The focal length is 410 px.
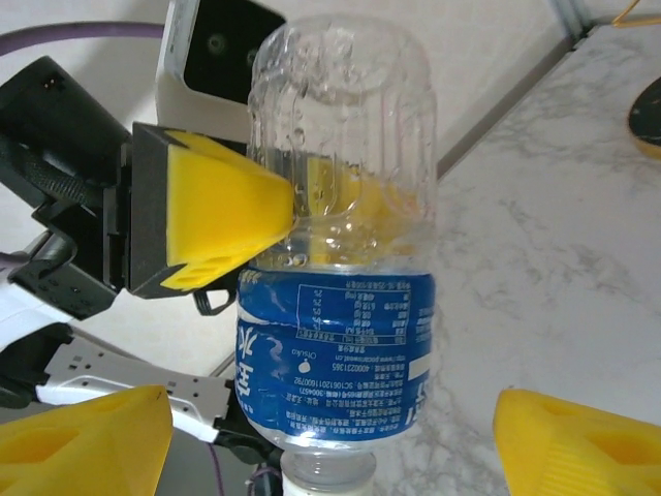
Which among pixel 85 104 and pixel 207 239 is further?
pixel 85 104

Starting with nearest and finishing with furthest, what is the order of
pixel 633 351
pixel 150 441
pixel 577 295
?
pixel 150 441
pixel 633 351
pixel 577 295

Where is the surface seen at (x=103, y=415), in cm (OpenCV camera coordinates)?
(-4.2, 3.0, 7.4)

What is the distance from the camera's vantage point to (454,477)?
40.1cm

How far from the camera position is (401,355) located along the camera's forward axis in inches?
4.48

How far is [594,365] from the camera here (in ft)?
1.229

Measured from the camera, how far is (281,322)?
0.115 meters

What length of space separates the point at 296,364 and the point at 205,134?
118mm

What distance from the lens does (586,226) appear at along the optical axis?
0.462 m

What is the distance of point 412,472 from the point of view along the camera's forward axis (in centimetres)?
43.4

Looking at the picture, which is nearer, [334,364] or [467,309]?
[334,364]

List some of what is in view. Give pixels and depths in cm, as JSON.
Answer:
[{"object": "bottle", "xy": [336, 342], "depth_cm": 10.7}]

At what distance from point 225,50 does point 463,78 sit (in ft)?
2.132

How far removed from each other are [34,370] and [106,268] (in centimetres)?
36.0

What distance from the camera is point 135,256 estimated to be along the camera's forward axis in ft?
0.446

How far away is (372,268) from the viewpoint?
0.375 feet

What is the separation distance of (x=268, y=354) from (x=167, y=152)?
64mm

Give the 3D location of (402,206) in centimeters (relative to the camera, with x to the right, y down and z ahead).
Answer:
(2.1, -1.3, 12.1)
